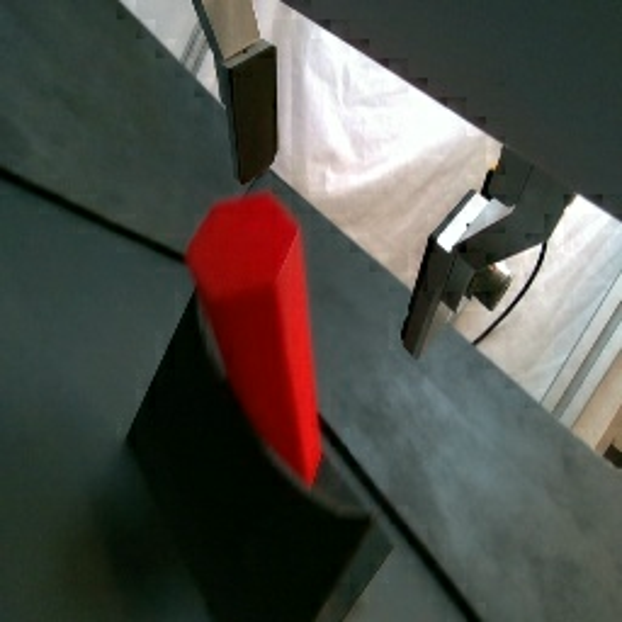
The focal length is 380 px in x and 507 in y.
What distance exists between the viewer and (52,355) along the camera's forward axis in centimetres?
21.2

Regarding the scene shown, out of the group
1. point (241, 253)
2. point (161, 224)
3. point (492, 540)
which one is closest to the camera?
point (241, 253)

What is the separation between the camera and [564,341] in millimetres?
496

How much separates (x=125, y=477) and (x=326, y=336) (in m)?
0.298

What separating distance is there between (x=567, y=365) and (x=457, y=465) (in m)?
0.203

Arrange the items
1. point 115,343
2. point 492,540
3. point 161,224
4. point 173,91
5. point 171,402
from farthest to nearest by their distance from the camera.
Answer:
point 173,91
point 161,224
point 492,540
point 115,343
point 171,402

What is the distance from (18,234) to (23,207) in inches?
1.98

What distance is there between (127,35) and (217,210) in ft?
1.353

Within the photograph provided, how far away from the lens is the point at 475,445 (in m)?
0.384

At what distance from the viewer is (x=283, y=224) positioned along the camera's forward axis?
0.446ft

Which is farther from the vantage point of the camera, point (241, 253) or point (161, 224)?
point (161, 224)

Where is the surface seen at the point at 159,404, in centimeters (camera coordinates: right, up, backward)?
(-7.5, -3.5, -19.6)

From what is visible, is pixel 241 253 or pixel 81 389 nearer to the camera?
pixel 241 253

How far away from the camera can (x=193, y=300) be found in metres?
0.192

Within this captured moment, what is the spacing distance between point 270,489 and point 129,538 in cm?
6.4

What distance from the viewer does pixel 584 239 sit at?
0.506 metres

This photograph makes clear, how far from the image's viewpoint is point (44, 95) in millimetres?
360

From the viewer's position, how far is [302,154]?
2.442 ft

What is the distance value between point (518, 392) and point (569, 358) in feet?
0.321

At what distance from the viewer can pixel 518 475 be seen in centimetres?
37.0

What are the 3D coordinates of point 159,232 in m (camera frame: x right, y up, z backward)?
(-0.177, 0.075, -0.465)

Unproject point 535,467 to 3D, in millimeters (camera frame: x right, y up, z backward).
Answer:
(230, -115, -374)

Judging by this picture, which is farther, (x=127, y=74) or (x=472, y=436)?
(x=127, y=74)
